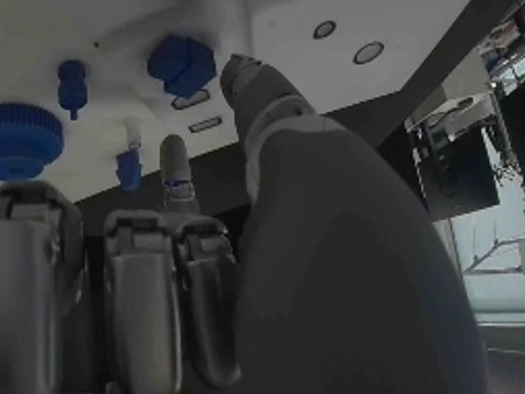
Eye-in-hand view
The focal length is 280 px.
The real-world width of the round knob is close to 0.027 meters.
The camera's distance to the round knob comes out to 0.117 meters.
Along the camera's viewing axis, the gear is 0.119 meters out.
